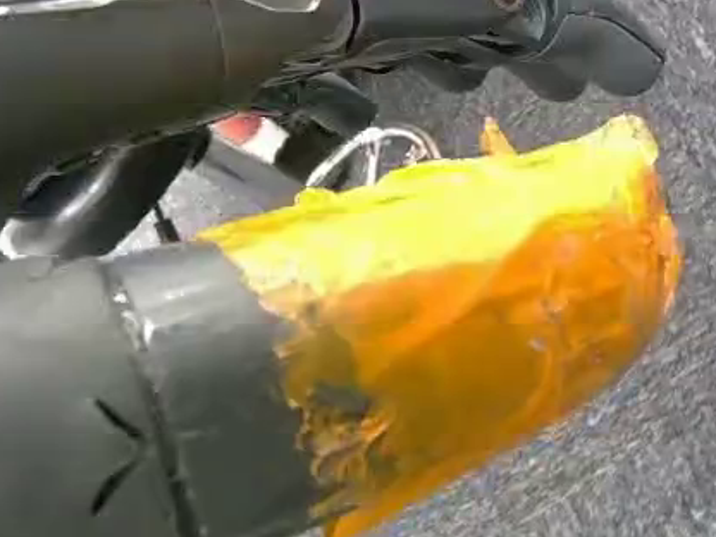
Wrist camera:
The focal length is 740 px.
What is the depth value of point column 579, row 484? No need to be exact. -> ~62 cm
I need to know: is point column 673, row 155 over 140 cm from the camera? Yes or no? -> no
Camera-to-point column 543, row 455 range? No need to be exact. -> ~65 cm
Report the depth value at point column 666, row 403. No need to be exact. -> ~59 cm
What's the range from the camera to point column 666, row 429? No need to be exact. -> ~58 cm
